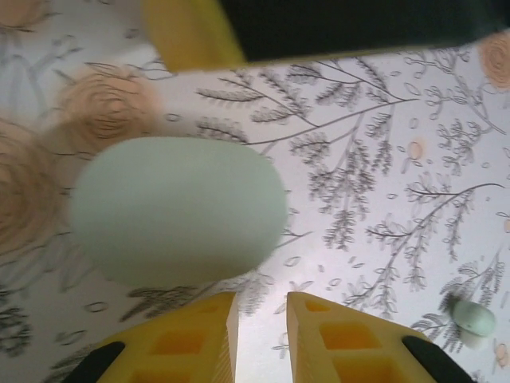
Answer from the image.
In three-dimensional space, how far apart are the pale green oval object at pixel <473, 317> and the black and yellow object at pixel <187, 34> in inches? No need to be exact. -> 7 inches
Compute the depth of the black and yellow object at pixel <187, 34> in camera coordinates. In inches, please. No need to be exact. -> 2 inches
